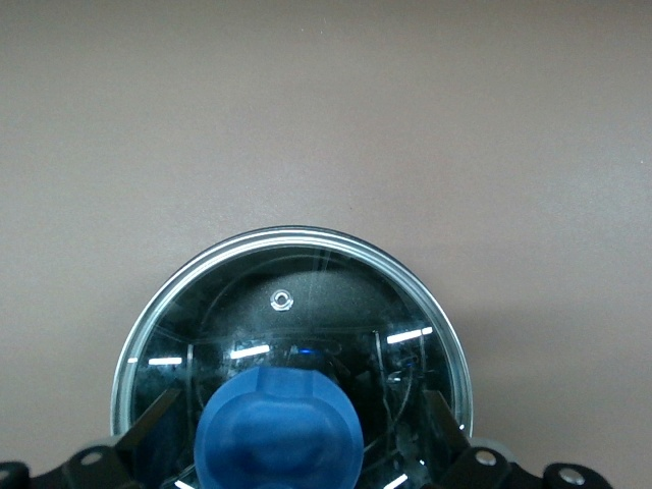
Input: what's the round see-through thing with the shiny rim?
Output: a pot lid
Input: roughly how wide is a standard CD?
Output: about 12 cm
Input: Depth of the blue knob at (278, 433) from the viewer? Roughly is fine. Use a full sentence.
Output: By my estimate, the blue knob at (278, 433) is 5 inches from the camera.
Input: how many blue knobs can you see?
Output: There is one blue knob.
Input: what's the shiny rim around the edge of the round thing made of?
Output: It looks like shiny metal, probably stainless steel.
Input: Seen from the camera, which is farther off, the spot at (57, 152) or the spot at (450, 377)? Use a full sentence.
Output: From the camera's viewpoint, the farther of the spot at (57, 152) and the spot at (450, 377) is the spot at (57, 152).
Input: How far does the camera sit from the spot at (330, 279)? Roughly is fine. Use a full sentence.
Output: Measured from the camera, the spot at (330, 279) is 8 inches away.
